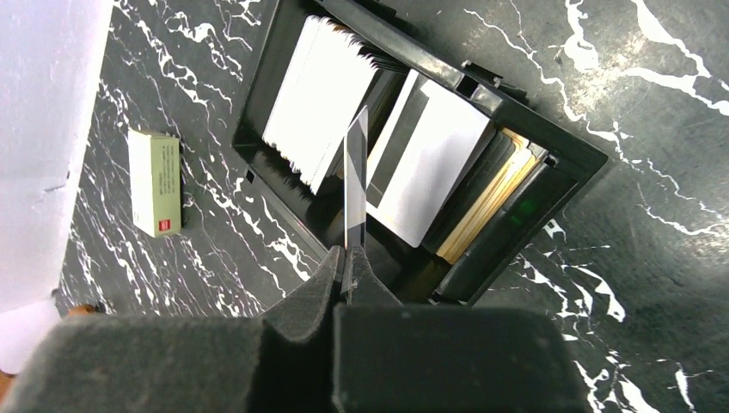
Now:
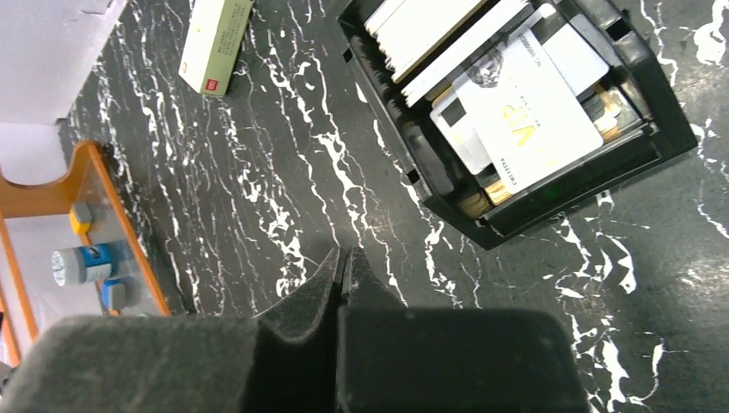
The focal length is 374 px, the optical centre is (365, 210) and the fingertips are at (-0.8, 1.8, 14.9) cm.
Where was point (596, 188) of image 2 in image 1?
[540, 221]
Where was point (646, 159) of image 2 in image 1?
[568, 184]
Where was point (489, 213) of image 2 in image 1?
[447, 278]
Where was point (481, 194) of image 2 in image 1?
[435, 259]
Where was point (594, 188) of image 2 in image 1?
[539, 222]
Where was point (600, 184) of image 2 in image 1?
[542, 216]
